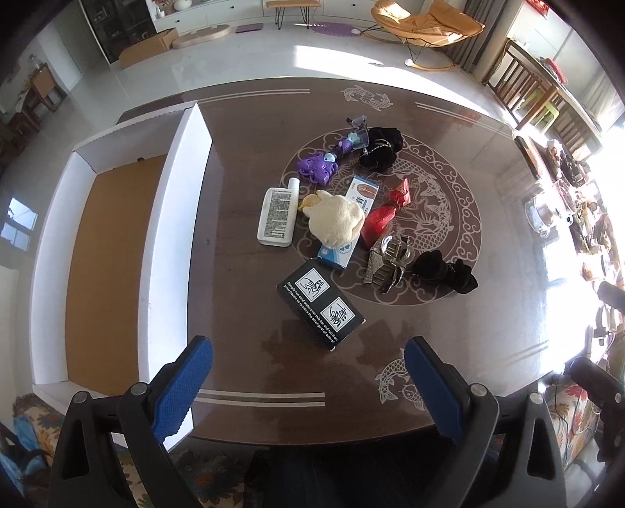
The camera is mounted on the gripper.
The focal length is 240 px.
Input: A person stands across from the camera looking straight at it. To that person, is the bottle at <276, 224> on the right or left side of the black plush toy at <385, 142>?
Output: Right.
Input: If the photo were cut vertically halfway between the black plush toy and the bottle at <276, 224>, would the black plush toy be on the right or left piece?
Output: Right.
